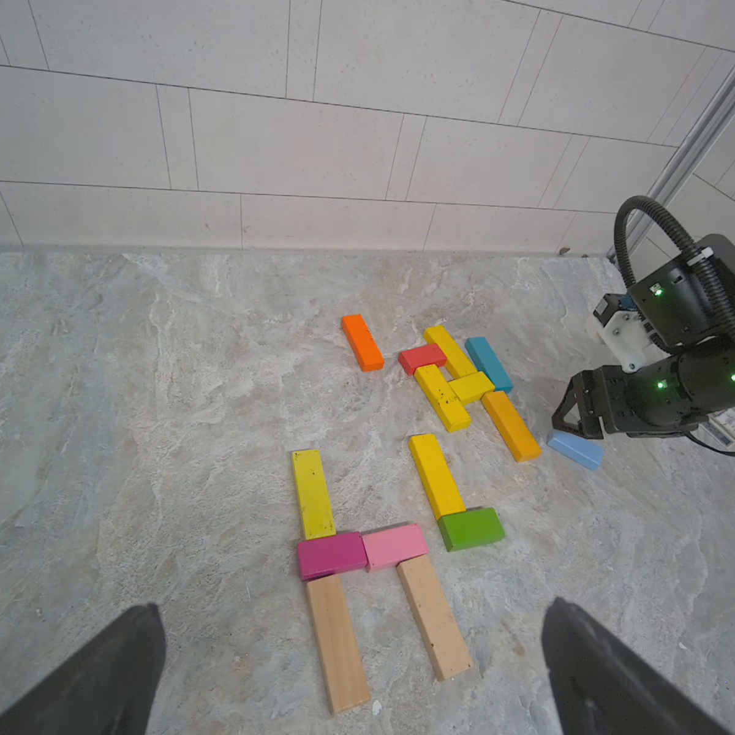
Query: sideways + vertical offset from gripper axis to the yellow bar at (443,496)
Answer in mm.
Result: The gripper should go 88 millimeters to the right and 192 millimeters down.
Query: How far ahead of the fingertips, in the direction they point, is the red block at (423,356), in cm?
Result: 42.3 centimeters in the pointing direction.
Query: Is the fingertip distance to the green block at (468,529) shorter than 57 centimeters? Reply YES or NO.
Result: YES.
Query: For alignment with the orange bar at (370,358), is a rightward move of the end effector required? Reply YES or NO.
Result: YES.
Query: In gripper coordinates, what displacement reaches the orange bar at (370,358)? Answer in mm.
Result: In the end effector's frame, the offset from the fingertips to the orange bar at (370,358) is 17 millimeters to the right, 114 millimeters down and 404 millimeters forward.
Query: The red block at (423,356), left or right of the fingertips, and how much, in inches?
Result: About 3.4 inches to the right, I think.
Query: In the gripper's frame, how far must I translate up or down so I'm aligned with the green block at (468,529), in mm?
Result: Go 206 millimeters down.
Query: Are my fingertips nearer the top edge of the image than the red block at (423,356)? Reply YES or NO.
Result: NO.
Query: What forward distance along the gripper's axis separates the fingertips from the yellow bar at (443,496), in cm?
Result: 25.8 centimeters in the pointing direction.
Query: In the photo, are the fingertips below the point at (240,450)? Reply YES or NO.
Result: YES.
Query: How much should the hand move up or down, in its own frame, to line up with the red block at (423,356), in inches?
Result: For the arm to point straight at the red block at (423,356), its up/down shift in the tool frame is 4.7 inches down.
